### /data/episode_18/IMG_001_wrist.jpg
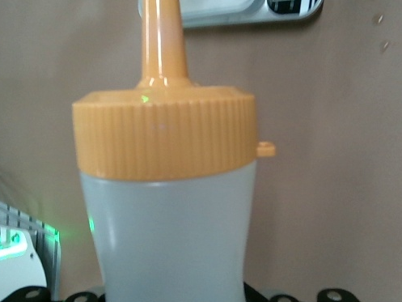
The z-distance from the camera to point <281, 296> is 11.2 cm.
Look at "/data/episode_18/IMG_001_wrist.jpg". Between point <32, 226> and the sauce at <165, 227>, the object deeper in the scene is point <32, 226>.
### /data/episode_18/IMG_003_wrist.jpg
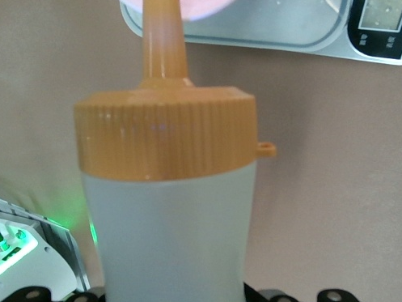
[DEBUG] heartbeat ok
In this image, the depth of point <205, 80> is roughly 26.1 cm.
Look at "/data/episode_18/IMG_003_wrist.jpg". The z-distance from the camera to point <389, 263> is 27.3 cm.
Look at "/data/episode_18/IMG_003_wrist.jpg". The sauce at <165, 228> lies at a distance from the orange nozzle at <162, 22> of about 7.1 cm.
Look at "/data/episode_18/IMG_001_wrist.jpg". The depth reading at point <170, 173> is 7.1 cm.
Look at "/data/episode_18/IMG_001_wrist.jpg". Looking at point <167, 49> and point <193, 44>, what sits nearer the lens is point <167, 49>.
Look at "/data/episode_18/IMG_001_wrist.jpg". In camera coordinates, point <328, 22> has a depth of 27.9 cm.
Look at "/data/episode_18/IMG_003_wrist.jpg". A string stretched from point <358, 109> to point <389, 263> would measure 15.3 cm.
